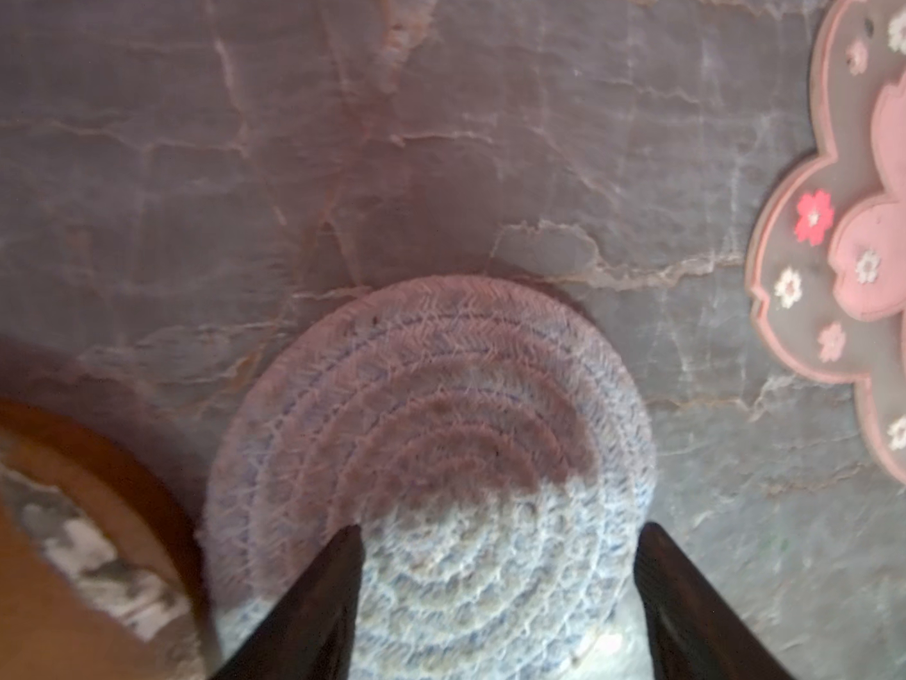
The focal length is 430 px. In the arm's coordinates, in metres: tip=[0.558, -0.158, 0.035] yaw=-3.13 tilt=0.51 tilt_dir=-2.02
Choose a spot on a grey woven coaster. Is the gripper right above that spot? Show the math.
Grey woven coaster: at (445, 419)
Where the gripper would land: (487, 521)
Error right in the picture ≈ -0.010 m
Error up in the picture ≈ 0.023 m
Picture right, in the arm's axes = (cos(yaw), sin(yaw)) = (cos(-3.13), sin(-3.13)) = (-1.000, -0.012)
Picture up, in the arm's axes = (-sin(yaw), cos(yaw)) = (0.012, -1.000)
Move = error right · picture right + error up · picture up = -0.010 · (-1.000, -0.012) + 0.023 · (0.012, -1.000) = (0.010, -0.023) m
New position = tip + move = (0.558, -0.158) + (0.010, -0.023) = (0.568, -0.181) m
Distance to move = √(0.010² + (-0.023)²) = 0.025 m
Lined up (within 0.02 m)? 0.025 ≥ 0.02, so no
